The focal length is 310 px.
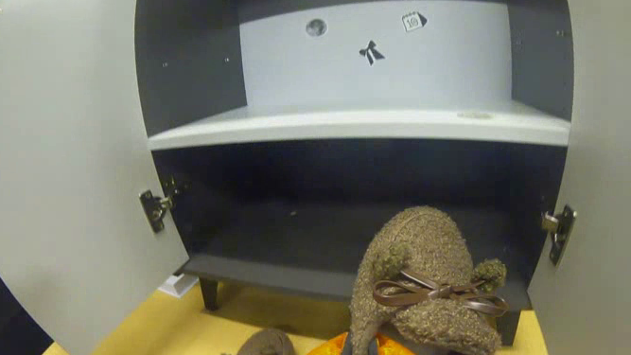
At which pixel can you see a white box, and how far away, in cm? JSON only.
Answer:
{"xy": [175, 285], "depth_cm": 47.8}

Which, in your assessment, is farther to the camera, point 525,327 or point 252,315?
point 252,315

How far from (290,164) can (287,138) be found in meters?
0.326

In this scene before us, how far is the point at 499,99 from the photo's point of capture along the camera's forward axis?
423 millimetres

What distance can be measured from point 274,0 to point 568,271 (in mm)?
635

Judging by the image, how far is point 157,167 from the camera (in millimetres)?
367

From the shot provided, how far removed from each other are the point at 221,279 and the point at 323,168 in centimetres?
30.6

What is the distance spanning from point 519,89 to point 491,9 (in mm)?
168

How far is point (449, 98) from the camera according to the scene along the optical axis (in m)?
0.456

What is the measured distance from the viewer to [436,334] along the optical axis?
10.3 centimetres

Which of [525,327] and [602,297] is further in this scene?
[525,327]

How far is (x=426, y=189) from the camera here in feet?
1.660

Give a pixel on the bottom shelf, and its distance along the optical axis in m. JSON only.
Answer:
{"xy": [330, 241], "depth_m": 0.405}

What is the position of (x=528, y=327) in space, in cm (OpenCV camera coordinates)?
(29.6, 23.5, 29.9)

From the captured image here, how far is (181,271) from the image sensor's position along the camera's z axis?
1.248 feet

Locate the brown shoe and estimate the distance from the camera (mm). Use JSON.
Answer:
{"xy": [428, 275], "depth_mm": 133}

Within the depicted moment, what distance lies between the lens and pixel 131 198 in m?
0.323

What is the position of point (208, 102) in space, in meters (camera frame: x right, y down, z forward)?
(-0.181, -0.144, 0.474)

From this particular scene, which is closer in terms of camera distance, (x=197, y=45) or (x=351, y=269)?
(x=351, y=269)

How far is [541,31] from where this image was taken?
0.243 meters
